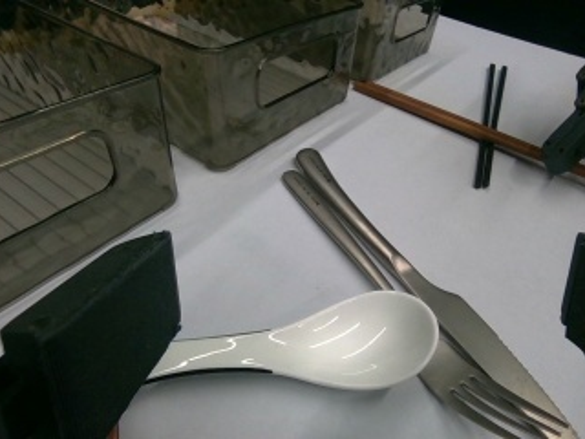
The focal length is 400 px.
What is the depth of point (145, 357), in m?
0.07
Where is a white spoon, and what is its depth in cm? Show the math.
Pixel: (350, 339)
Edge pixels: (181, 340), (437, 340)
Span in the image = 437 - 181 = 256 px
True span ≈ 10.2 cm
Distance from the camera = focal length × true span / span in the image = 400 × 10.2 / 256 = 15.9 cm
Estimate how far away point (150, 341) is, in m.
0.08
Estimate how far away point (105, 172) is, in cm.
23.2
